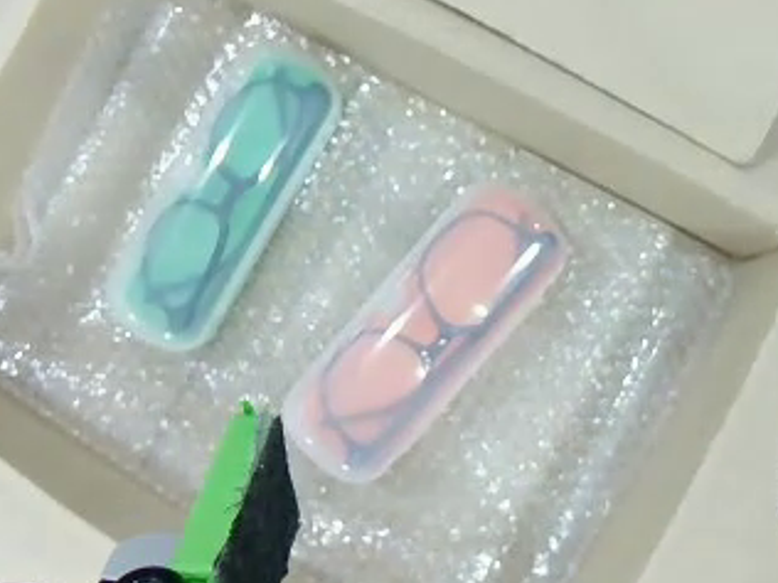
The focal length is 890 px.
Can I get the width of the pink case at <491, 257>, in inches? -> Around 2.4 in across.
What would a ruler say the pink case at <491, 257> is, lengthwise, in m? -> 0.170 m end to end.
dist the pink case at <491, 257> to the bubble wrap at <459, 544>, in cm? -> Around 14.8 cm, point to point.
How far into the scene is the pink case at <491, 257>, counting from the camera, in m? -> Close to 0.448 m.
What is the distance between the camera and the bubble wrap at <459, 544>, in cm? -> The bubble wrap at <459, 544> sits about 42.5 cm away.
